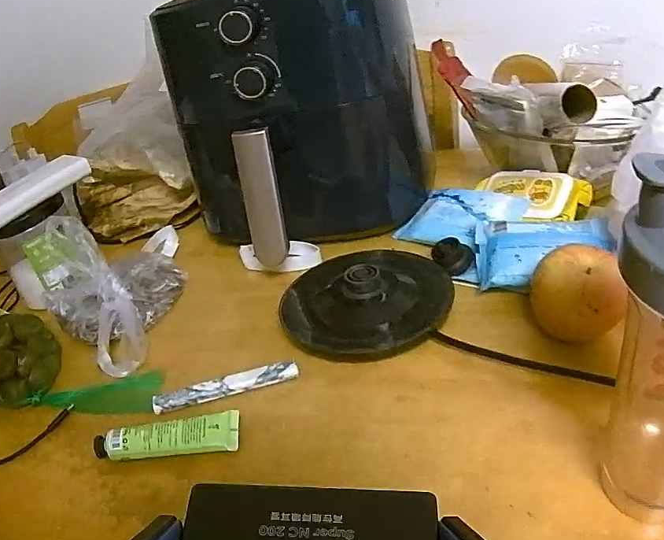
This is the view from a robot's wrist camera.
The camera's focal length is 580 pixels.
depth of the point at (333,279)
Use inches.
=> 20.9 inches.
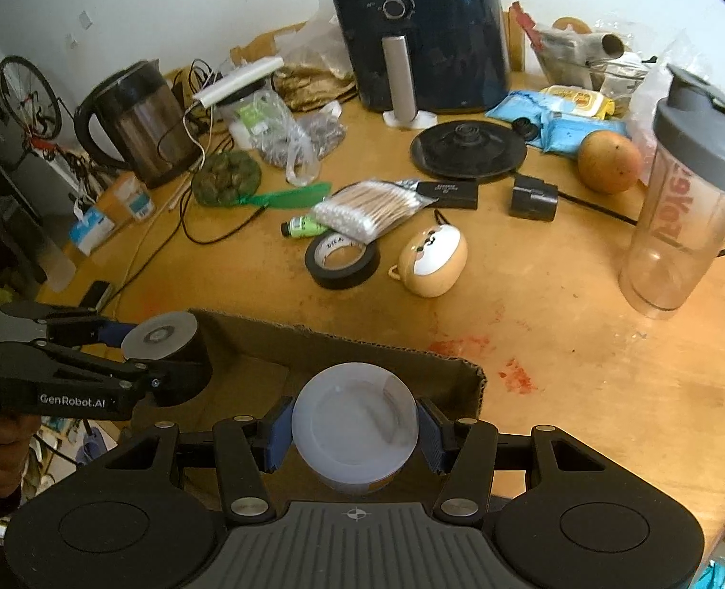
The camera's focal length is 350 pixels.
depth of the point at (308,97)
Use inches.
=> 25.6 inches.
